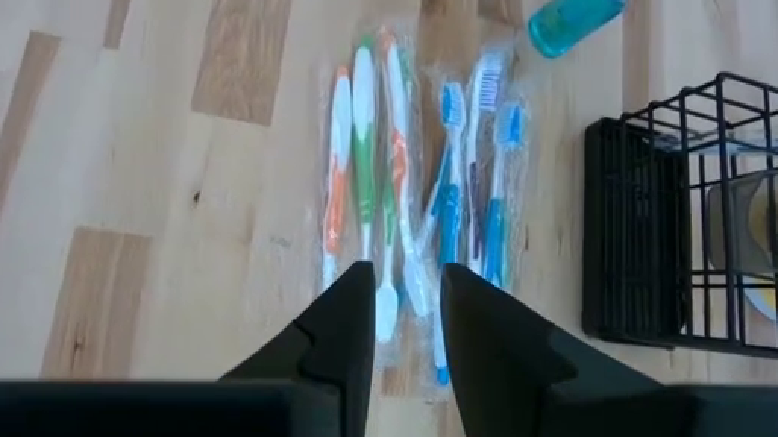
If this image is rotated 90 degrees clockwise, would the teal bottle at (584, 5) end up below or above the gripper?
Answer:
below
From the camera's view, which way, right or left, would the teal bottle at (584, 5) need to slide to meet the gripper?
Answer:
left
